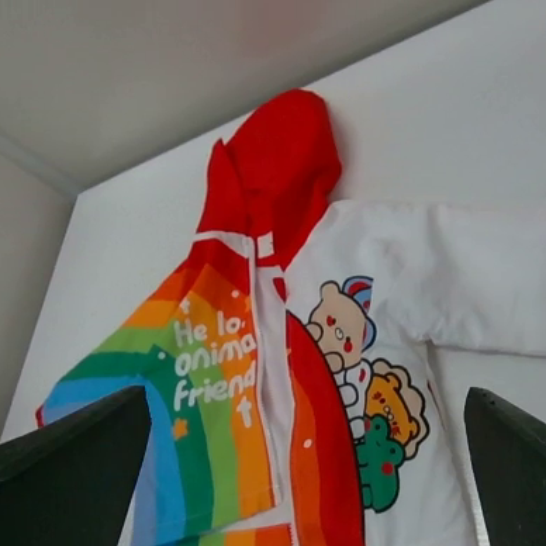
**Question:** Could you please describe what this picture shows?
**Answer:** The picture shows a colorful hooded jacket with cartoon animals and lettering spread out on a white surface, with two dark gripper fingers at the lower edges.

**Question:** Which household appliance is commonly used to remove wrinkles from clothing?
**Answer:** An iron

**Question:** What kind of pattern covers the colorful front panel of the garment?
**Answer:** The panel bears a rainbow pattern of curved, multicolored bands.

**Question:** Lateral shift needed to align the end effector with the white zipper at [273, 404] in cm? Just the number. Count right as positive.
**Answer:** -5

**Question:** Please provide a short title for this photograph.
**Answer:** Child's Hooded Jacket Laid Flat

